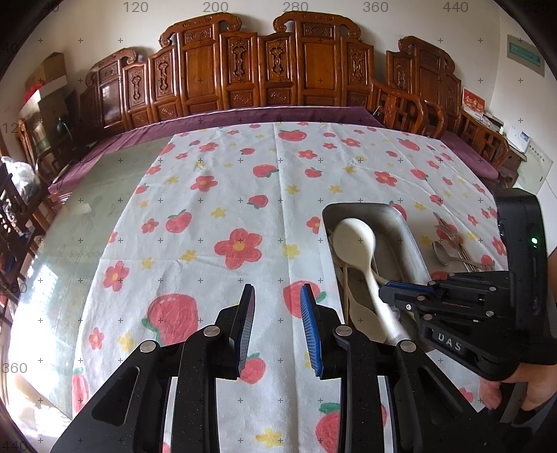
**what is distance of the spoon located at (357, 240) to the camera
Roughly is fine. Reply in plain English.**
Roughly 10 in.

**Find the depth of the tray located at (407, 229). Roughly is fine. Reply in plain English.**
10 in from the camera.

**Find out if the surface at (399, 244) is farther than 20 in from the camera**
nope

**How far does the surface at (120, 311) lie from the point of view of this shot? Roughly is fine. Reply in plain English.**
9 in.

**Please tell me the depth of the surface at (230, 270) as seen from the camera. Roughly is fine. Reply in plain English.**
Around 11 in.

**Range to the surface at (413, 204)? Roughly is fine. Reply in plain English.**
The surface at (413, 204) sits about 14 in away.

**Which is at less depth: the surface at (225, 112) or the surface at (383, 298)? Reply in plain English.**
The nearer one is the surface at (383, 298).

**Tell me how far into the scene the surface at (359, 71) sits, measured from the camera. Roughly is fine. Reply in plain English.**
It's about 37 in away.

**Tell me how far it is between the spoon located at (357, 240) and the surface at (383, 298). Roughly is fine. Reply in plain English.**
Roughly 4 in.

